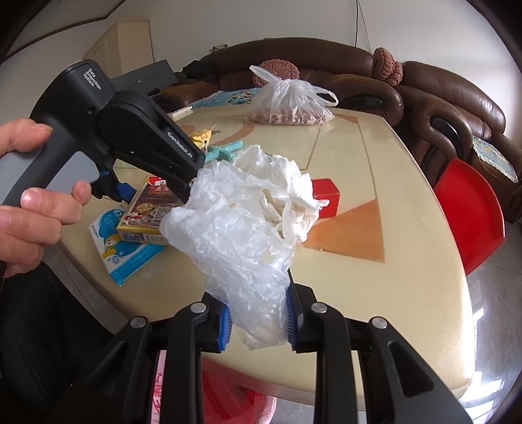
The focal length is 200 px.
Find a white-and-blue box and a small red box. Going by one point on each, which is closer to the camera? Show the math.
White-and-blue box: at (122, 258), depth ≈ 15.2 cm
Small red box: at (325, 189), depth ≈ 18.7 cm
Compare the depths: 15.2 < 18.7
Answer: white-and-blue box
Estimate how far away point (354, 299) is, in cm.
13.5
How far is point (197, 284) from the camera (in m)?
0.16
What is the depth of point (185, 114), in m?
0.73
